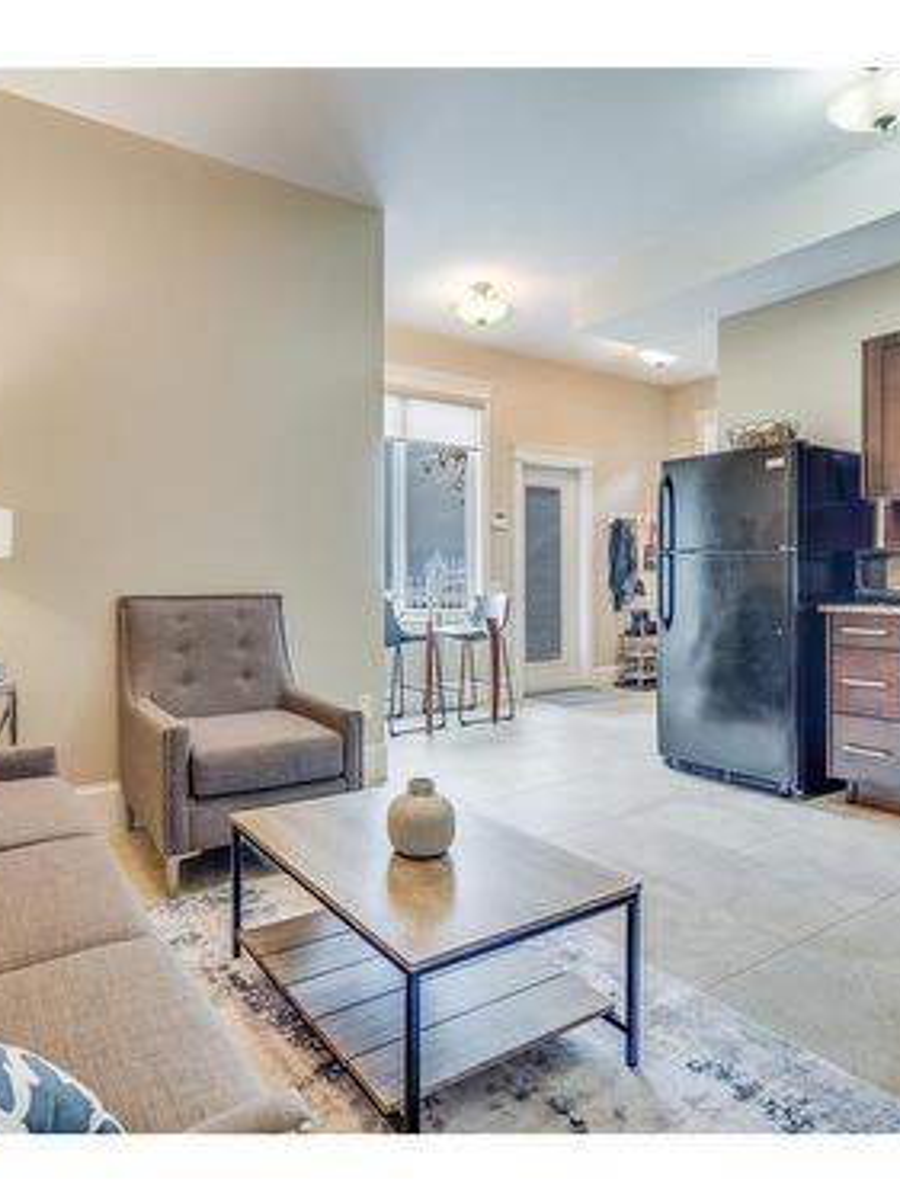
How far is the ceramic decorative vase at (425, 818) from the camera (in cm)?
164.8
